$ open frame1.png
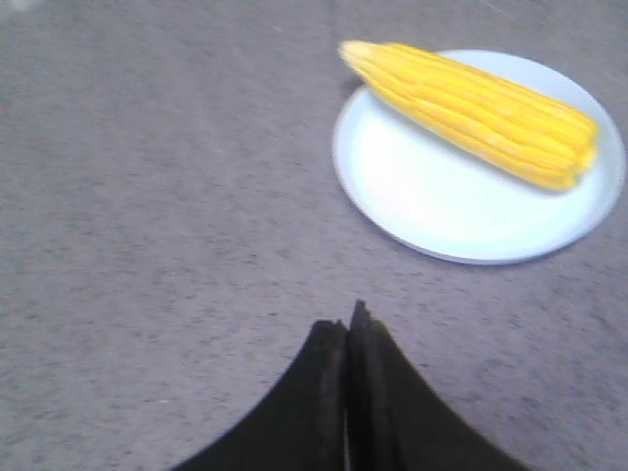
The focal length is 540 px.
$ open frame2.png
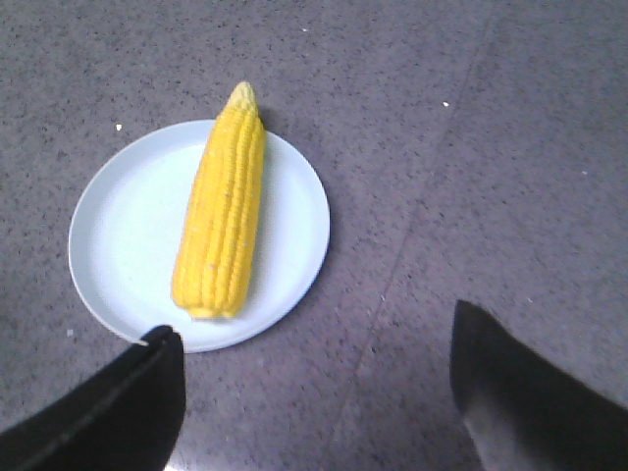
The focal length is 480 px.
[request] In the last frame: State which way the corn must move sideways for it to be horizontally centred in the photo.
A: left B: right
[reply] B
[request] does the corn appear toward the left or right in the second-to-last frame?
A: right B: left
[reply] A
